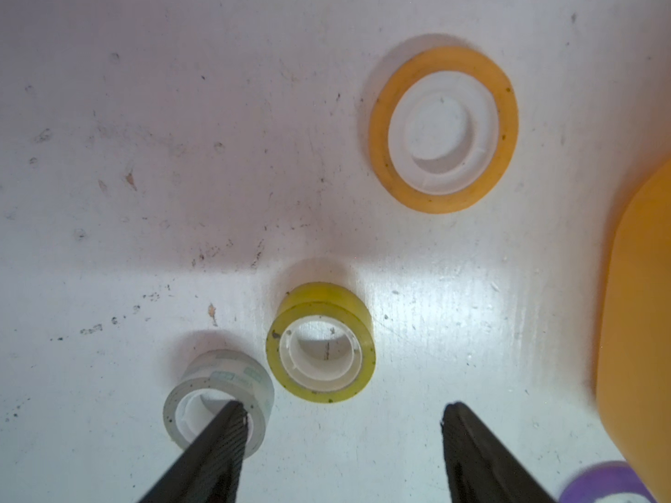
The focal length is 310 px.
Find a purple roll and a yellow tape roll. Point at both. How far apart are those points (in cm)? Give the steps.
Purple roll: pixel (610, 478), depth: about 16.4 cm
Yellow tape roll: pixel (318, 344), depth: about 14.8 cm
Gap in the image plane: about 17.0 cm
Depth gap = 16.4 - 14.8 = 1.6 cm
Distance = sqrt(gap in the image plane^2 + depth gap^2) = sqrt(17.0^2 + 1.6^2) = 17.1 cm
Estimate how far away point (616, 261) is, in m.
0.126
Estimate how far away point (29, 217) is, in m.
0.132
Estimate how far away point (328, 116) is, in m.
0.118
